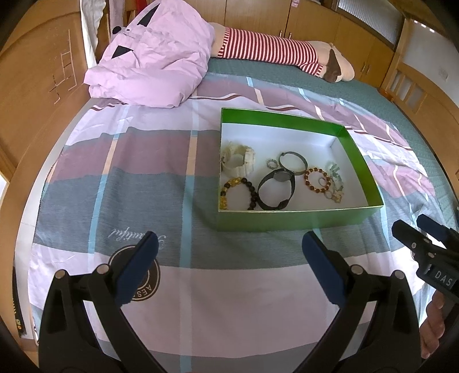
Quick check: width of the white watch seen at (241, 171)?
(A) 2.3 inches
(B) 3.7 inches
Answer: (A)
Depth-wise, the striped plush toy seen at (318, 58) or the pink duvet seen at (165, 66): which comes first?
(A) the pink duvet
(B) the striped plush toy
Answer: (A)
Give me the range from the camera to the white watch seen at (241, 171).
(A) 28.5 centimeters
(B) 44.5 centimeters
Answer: (A)
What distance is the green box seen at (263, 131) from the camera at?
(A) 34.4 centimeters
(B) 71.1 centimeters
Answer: (A)
